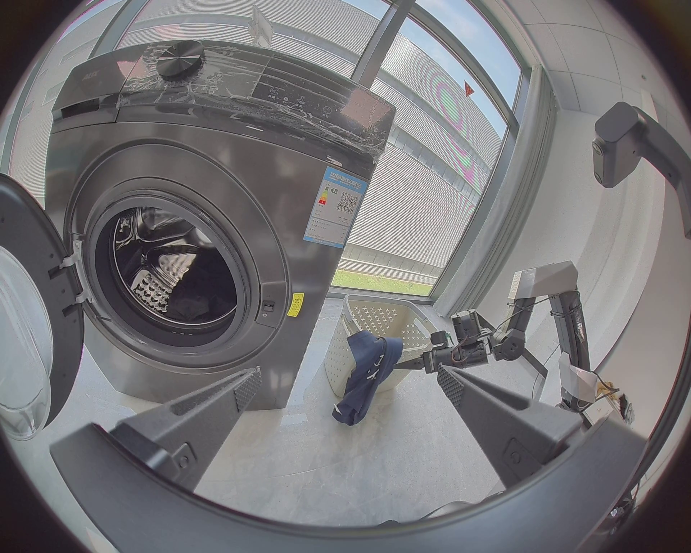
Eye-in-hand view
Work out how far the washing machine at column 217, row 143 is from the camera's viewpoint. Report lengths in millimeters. roughly 164mm
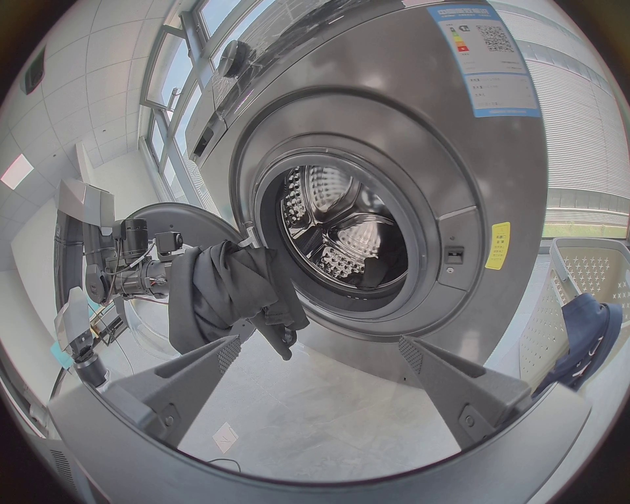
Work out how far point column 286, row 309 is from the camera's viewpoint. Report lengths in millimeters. roughly 239mm
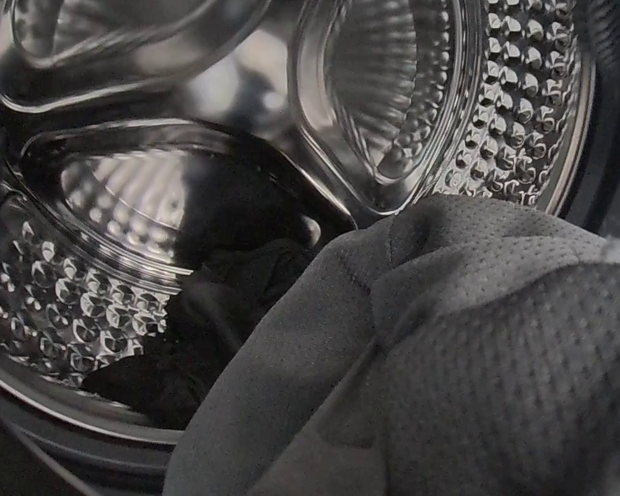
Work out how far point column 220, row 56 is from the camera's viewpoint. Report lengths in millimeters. roughly 234mm
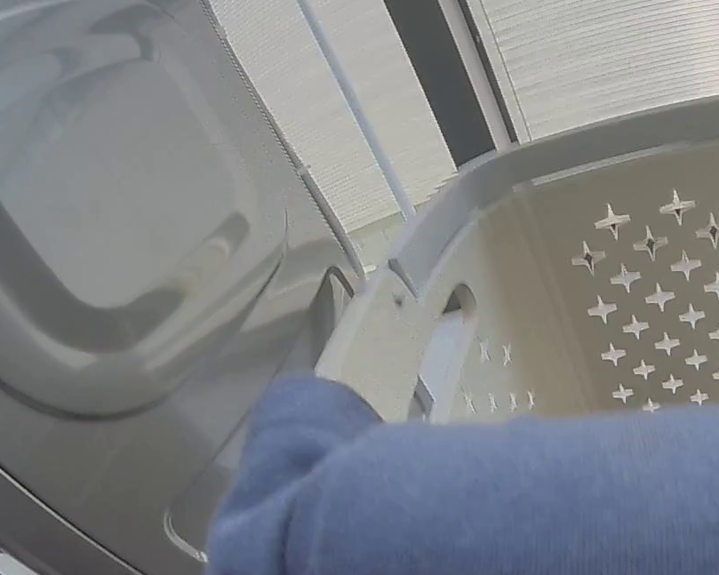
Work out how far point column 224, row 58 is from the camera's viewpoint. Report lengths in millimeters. roughly 415mm
